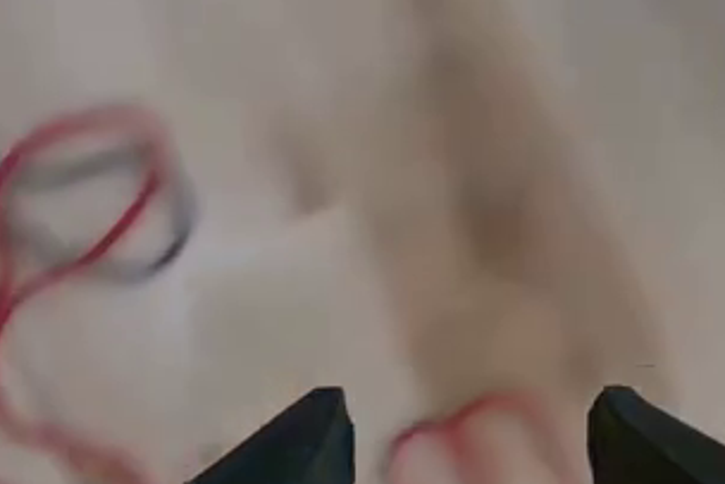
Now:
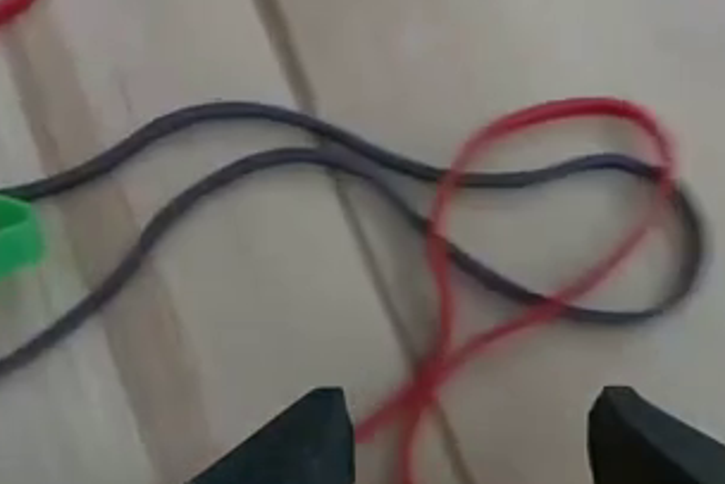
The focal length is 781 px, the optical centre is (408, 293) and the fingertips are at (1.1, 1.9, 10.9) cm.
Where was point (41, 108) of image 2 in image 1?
out of view
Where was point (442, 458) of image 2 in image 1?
[12, 363]
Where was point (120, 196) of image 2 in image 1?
out of view
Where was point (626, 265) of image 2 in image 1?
[136, 225]
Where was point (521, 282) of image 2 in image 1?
[61, 241]
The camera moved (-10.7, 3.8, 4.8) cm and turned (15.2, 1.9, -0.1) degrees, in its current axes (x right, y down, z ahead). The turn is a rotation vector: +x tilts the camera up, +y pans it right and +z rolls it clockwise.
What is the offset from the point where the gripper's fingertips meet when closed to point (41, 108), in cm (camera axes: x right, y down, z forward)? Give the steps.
Match in image 1: out of view, so can't triangulate
Estimated depth ≈ 13.1 cm
Right of the camera = (x - centre x) * depth / focal length = (41 - 408) * 13.1 / 781 = -6.2 cm
Down from the camera = (y - centre y) * depth / focal length = (108 - 293) * 13.1 / 781 = -3.1 cm
Offset = (right, down, depth) - fingertips = (-6.2, -3.1, 13.1) - (1.1, 1.9, 10.9) = (-7.3, -5.0, 2.2) cm
Is that point where the fingertips would close? no
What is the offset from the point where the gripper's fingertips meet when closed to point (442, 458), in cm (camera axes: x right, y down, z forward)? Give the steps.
Match in image 1: (12, 363)
Lens distortion: small
With the camera's turn undone = (12, 363) rotated by (-15.2, -1.9, 0.1) degrees = (-48, 585)
Disparity in x = -48 - 442 = -490 px
Pixels from centre = -48 - 408 = -456 px
Depth = (focal length * move right - pixels from centre * move ahead) / disparity = (781 * (-10.7) - (-456) * 4.8) / (-490) = (-8356.7 - (-2188.8)) / (-490) = -6167.9 / (-490) = 12.6 cm
Right of the camera = (x - centre x) * depth / focal length = (442 - 408) * 12.6 / 781 = 0.5 cm
Down from the camera = (y - centre y) * depth / focal length = (458 - 293) * 12.6 / 781 = 2.7 cm
Offset = (right, down, depth) - fingertips = (0.5, 2.7, 12.6) - (1.1, 1.9, 10.9) = (-0.6, 0.8, 1.7) cm
Is that point where the fingertips would close? maybe
